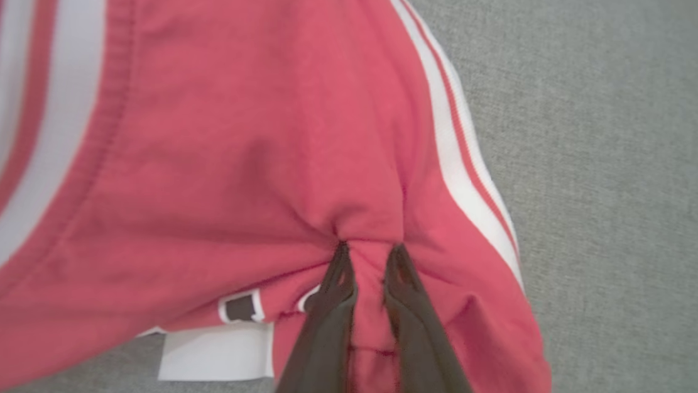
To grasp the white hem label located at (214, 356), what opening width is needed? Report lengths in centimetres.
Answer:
1.8 cm
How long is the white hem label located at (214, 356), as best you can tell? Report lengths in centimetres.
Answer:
3.4 cm
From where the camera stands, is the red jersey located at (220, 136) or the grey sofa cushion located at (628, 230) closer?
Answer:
The red jersey
